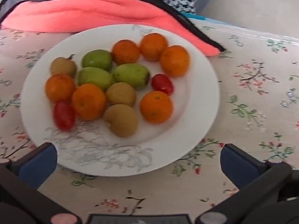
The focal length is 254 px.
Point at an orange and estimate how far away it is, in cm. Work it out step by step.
Pixel: (156, 106)
Endpoints: (149, 91), (163, 122)
Span in pixels = sqrt((163 - 149)**2 + (122 - 91)**2) = 34 px
Actual span ~ 3.0 cm
Distance = focal length * actual span / span in pixels = 254 * 3.0 / 34 = 22.4 cm
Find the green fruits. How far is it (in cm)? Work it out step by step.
Pixel: (96, 76)
Endpoints: (78, 74), (114, 82)
Span in pixels = sqrt((114 - 78)**2 + (82 - 74)**2) = 37 px
Actual span ~ 3.7 cm
Distance = focal length * actual span / span in pixels = 254 * 3.7 / 37 = 25.4 cm
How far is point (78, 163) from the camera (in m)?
0.198
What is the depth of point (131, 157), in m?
0.203
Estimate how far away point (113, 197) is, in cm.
19.0
